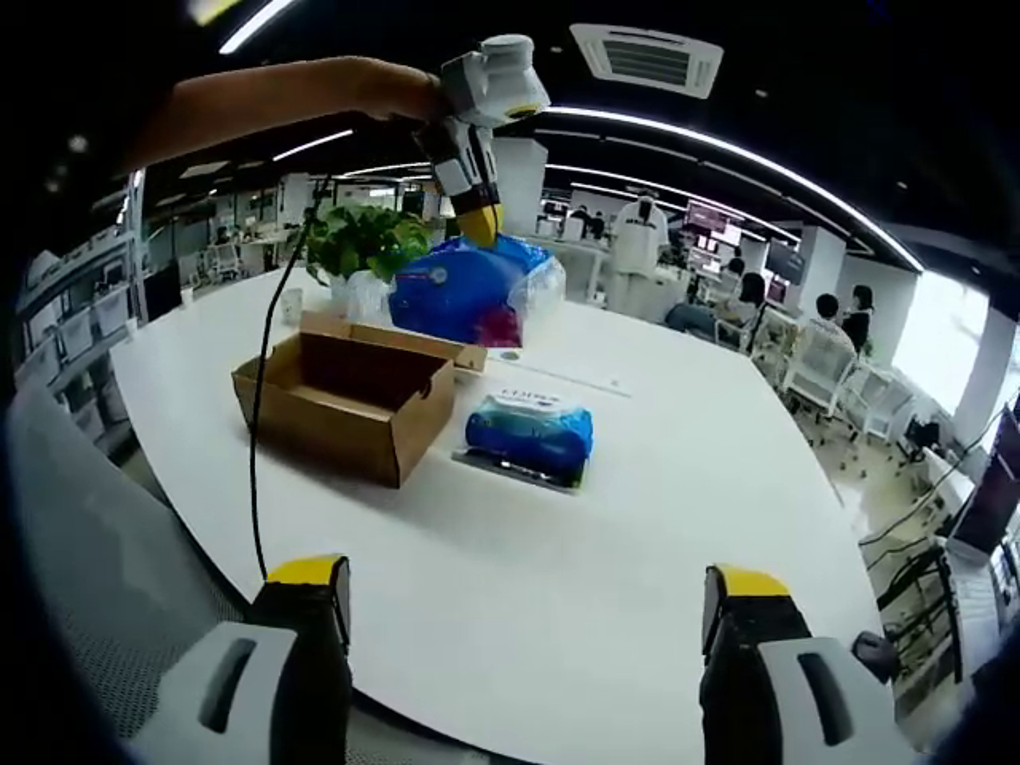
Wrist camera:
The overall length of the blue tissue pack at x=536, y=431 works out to 0.139 metres.
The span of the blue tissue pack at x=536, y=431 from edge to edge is 0.089 metres.
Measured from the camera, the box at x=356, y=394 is 0.476 metres away.
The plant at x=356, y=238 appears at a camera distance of 0.625 metres.
